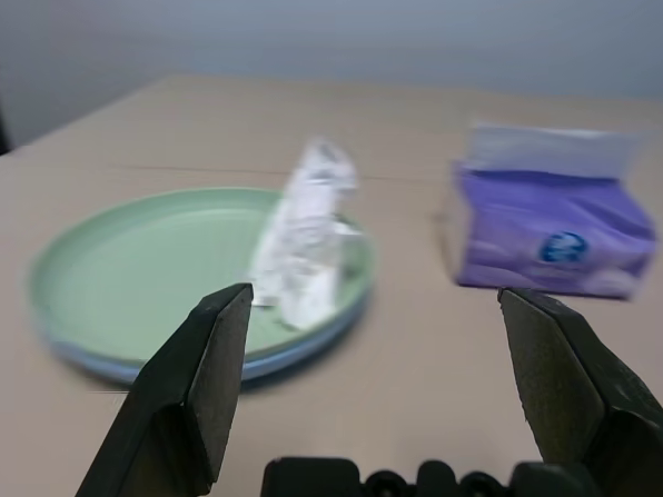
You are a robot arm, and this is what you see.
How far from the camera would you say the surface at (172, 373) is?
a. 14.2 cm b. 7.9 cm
b.
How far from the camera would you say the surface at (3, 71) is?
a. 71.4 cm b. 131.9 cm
b.
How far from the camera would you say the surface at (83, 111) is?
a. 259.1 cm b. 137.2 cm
b.
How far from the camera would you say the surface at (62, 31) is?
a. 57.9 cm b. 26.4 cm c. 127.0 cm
c.
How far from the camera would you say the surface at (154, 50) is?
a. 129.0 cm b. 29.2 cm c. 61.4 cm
a.
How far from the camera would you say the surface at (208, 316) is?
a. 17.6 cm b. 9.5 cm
b.
